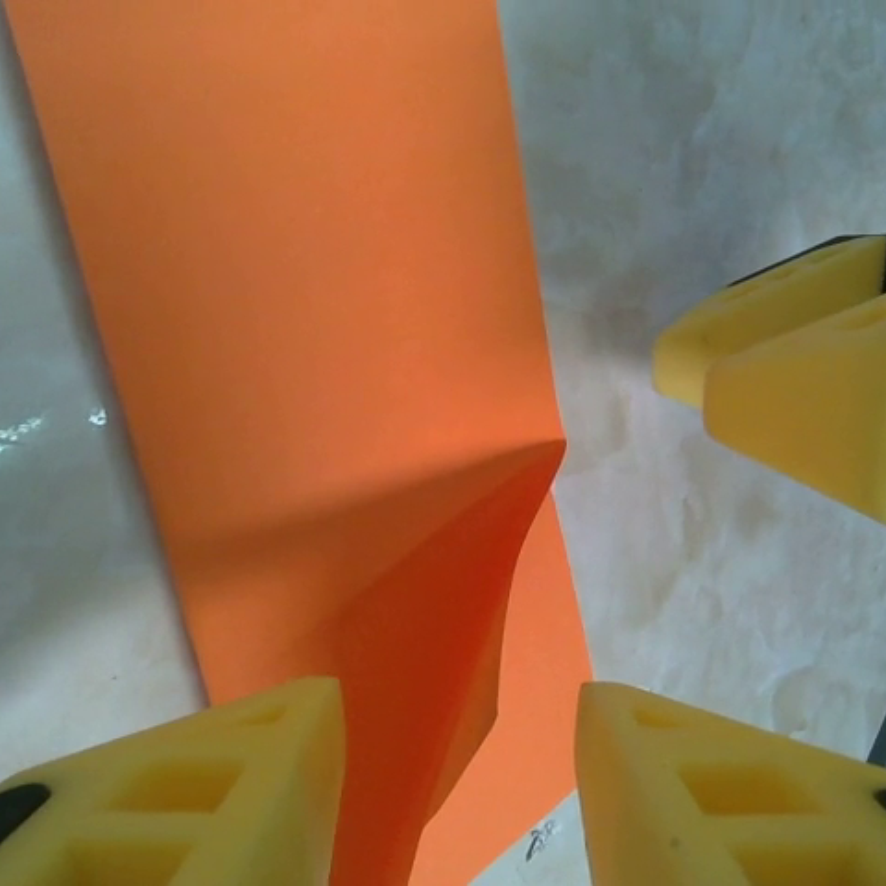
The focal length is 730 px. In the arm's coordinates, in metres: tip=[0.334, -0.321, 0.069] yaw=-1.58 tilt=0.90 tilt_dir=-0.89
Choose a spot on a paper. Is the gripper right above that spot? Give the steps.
Paper: at (301, 277)
Where the gripper would land: (261, 651)
Gap right in the image ≈ 0.005 m
Gap up in the image ≈ 0.069 m
Image right, in the arm's axes = (cos(yaw), sin(yaw)) = (cos(-1.58), sin(-1.58)) = (-0.009, -1.000)
Image up, in the arm's axes = (-sin(yaw), cos(yaw)) = (1.000, -0.009)
Move = gap right × image right + gap up × image up = 0.005 × (-0.009, -1.000) + 0.069 × (1.000, -0.009) = (0.069, -0.006) m
New position = tip + move = (0.334, -0.321) + (0.069, -0.006) = (0.403, -0.327) m
Length of the move = √(0.069² + (-0.006)²) = 0.069 m
Lined up (within 0.02 m)? 0.069 ≥ 0.02, so no
